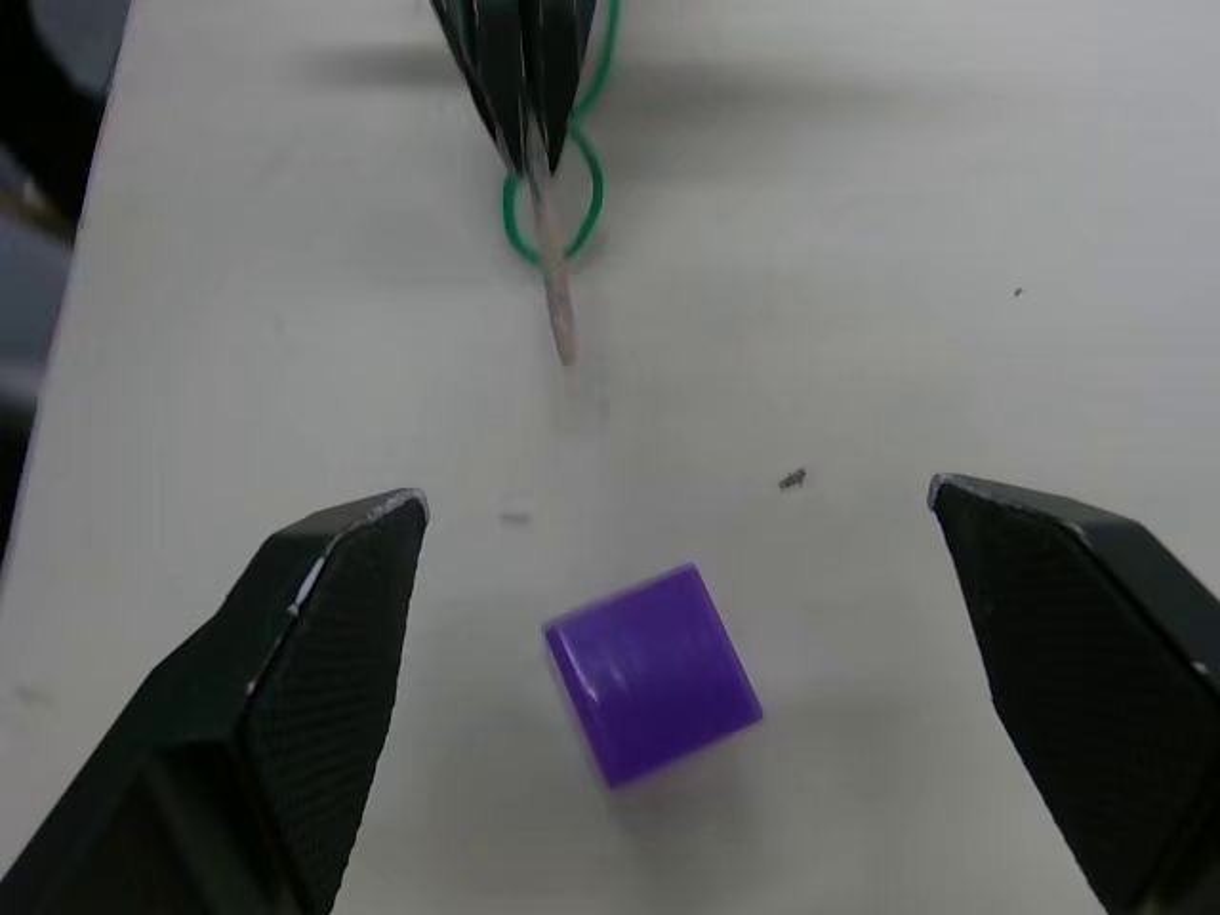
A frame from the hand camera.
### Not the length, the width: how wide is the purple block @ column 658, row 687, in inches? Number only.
1.0

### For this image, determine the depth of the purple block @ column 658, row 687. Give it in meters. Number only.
0.110

